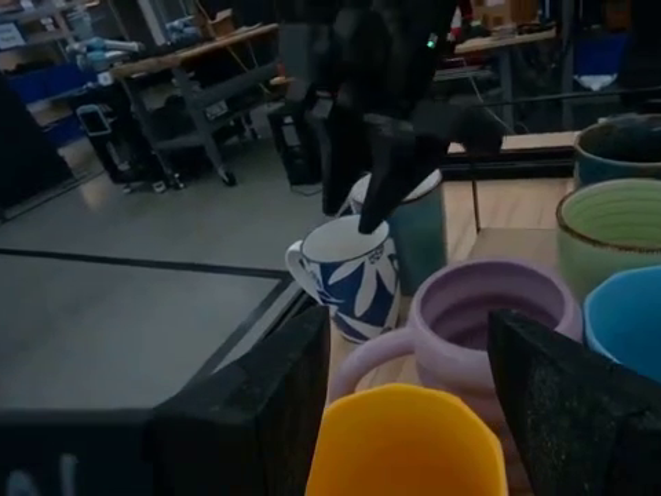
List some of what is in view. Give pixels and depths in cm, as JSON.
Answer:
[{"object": "orange mug", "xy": [406, 441], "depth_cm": 20.1}, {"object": "white patterned mug", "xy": [344, 269], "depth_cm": 37.4}]

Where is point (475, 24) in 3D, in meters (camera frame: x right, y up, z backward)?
(0.852, 1.312, -2.536)

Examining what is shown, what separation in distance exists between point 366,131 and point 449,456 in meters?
0.226

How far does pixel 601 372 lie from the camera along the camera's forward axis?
6.7 cm

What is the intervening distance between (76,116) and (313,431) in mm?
4341

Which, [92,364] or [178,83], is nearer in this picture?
[92,364]

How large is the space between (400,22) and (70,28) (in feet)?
17.083

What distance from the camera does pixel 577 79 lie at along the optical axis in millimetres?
2209

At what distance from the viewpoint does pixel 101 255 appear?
2.986 meters

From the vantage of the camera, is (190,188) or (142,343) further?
(190,188)

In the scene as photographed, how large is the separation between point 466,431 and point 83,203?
4467 mm

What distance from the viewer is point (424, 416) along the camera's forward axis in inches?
7.58

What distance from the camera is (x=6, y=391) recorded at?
2.007 meters

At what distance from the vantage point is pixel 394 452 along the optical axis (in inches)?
8.05

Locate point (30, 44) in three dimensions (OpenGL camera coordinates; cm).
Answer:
(-273.1, 186.5, -437.5)

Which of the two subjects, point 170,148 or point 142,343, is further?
point 170,148

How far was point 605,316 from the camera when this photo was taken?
8.19 inches

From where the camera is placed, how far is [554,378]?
2.82 inches
